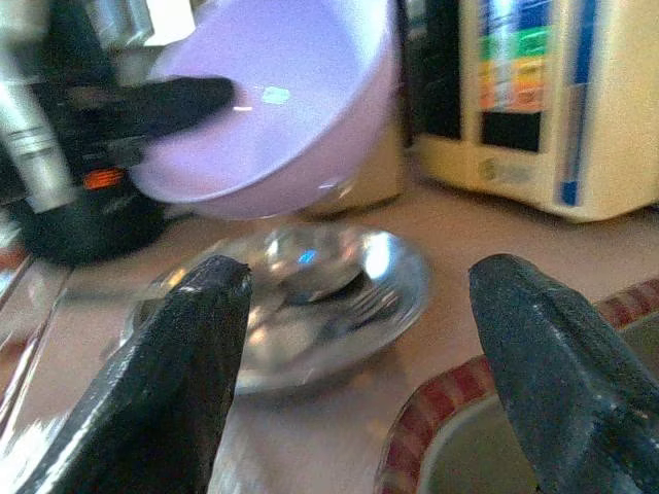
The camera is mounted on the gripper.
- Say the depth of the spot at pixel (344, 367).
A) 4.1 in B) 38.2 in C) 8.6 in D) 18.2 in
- C
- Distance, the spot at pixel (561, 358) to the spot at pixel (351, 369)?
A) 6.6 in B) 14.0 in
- A
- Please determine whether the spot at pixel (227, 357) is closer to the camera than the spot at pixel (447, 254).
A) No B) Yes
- B
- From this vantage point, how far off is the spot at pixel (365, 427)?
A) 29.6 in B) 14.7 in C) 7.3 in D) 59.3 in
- C
